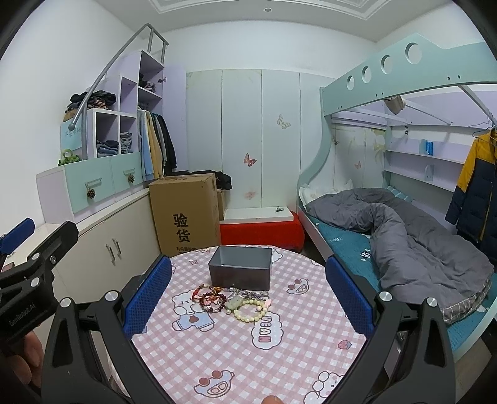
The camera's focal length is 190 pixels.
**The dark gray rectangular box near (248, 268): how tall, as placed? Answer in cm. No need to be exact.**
7

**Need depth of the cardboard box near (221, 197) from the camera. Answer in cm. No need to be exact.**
166

